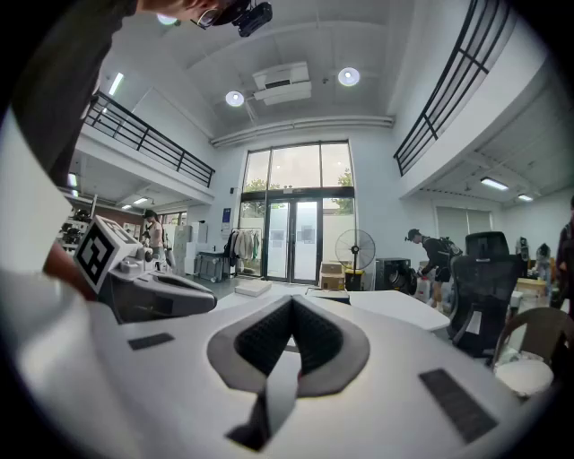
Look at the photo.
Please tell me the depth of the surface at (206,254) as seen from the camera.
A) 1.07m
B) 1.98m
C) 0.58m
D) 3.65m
D

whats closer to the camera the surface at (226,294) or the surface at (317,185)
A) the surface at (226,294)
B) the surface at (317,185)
A

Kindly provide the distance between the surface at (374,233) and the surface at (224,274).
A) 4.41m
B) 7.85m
A

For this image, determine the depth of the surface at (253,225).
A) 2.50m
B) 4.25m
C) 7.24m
B

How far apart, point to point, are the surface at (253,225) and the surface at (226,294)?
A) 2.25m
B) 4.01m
A

